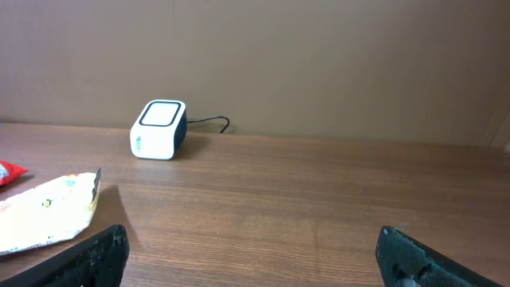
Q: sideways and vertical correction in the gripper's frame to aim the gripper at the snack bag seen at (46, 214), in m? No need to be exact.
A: left: 0.25 m and down: 0.14 m
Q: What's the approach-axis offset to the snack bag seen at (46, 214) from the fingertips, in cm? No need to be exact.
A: 17 cm
